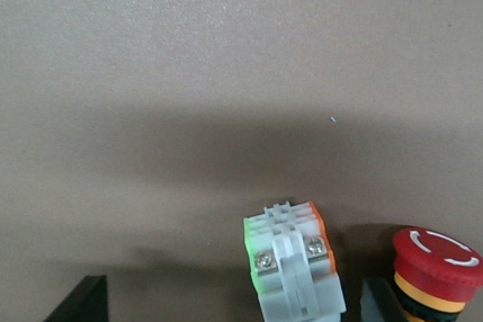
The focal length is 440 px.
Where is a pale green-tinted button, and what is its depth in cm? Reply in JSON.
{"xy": [292, 280], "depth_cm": 16.1}
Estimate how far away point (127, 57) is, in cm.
17.2
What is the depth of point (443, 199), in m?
0.19
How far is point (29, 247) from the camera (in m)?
0.18
